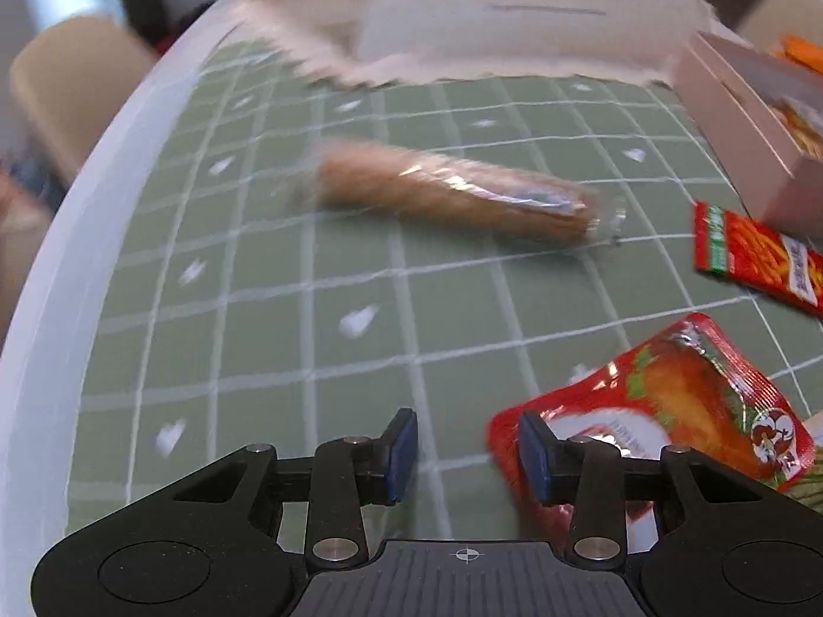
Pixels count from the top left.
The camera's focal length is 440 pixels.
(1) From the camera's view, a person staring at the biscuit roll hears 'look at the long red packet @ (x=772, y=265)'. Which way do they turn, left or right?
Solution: right
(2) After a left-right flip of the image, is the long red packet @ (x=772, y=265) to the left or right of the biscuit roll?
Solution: left
